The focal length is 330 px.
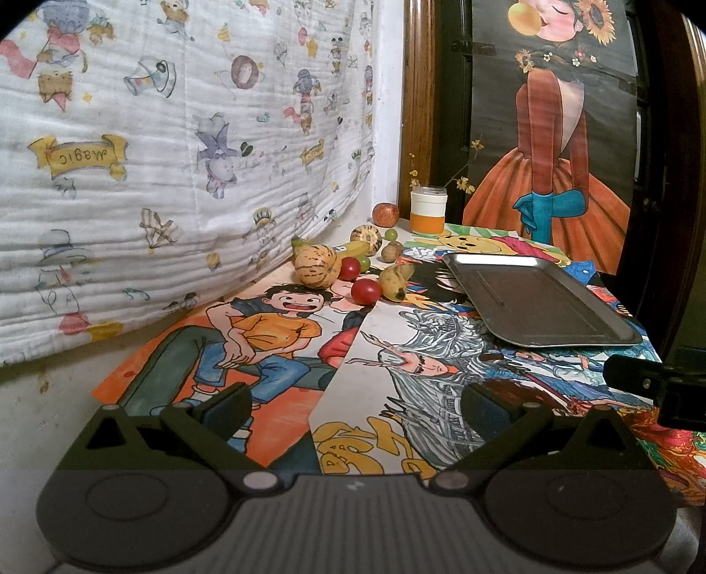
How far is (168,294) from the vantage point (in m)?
0.23

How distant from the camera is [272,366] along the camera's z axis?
0.24 meters

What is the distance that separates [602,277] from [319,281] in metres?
1.05

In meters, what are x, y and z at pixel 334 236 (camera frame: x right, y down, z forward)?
(-0.040, -0.133, 0.611)

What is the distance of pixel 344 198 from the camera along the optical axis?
0.54 meters

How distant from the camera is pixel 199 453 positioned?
65 millimetres

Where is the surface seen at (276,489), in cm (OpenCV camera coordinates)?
(-1.5, 3.6, 5.6)

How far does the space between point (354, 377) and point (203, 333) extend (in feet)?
0.45

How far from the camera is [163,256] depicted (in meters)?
0.21

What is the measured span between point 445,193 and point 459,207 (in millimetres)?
327

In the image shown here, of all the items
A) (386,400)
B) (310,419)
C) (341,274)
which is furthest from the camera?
(341,274)

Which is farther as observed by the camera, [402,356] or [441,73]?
[441,73]

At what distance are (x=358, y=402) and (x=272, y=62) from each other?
32.0cm

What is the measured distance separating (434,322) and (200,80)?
307 millimetres

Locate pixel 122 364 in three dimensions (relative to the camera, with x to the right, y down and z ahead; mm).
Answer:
(-176, 44, 200)

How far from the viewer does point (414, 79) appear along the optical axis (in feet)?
2.19

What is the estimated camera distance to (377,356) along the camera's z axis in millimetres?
258

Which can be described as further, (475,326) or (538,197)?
(538,197)

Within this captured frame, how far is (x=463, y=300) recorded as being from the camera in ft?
1.26

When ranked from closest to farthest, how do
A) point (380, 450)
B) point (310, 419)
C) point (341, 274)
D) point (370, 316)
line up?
point (380, 450), point (310, 419), point (370, 316), point (341, 274)

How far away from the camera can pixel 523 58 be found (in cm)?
70.3

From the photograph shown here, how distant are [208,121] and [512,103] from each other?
0.95 m
